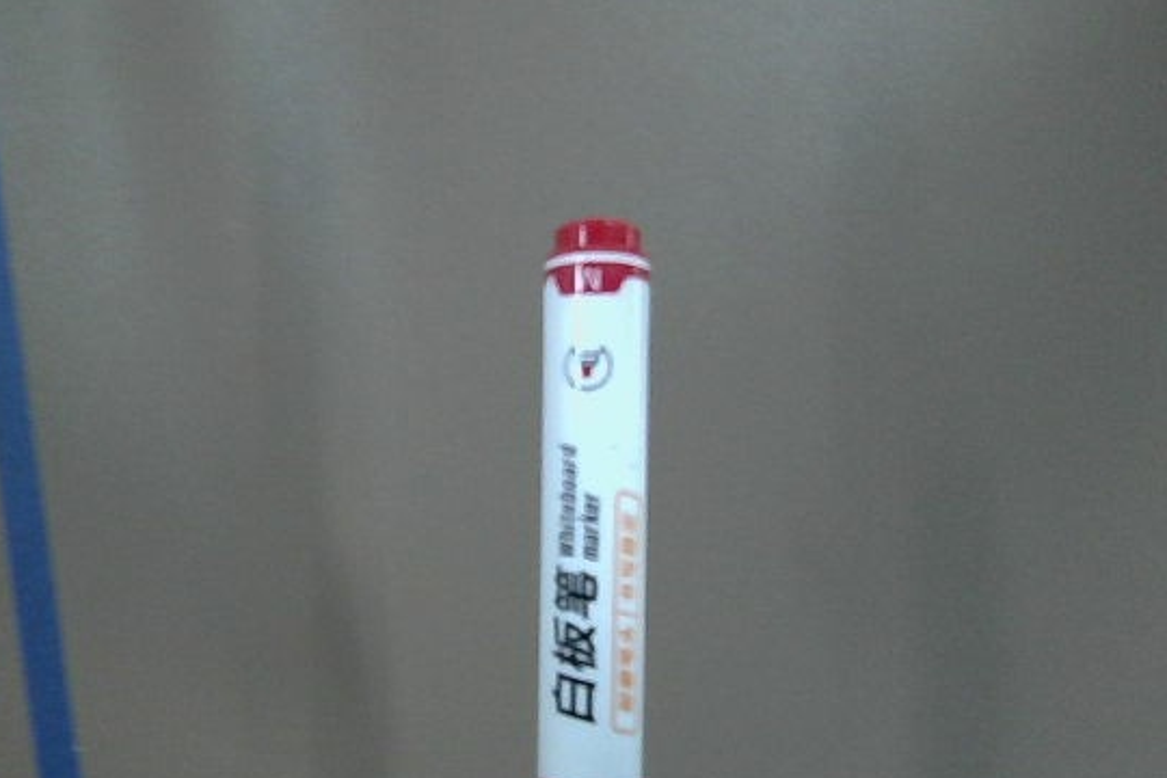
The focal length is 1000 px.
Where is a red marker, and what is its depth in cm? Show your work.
Location: (595, 269)
Endpoints: (541, 615), (643, 616)
Size in pixels = √((643 - 541)² + (616 - 615)²) = 102 px
Real size ≈ 1.2 cm
Depth = focal length × real size / size in pixels = 1000 × 1.2 / 102 = 11.8 cm
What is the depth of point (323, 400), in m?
0.230
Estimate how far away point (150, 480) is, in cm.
23.3
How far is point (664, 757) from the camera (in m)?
0.231
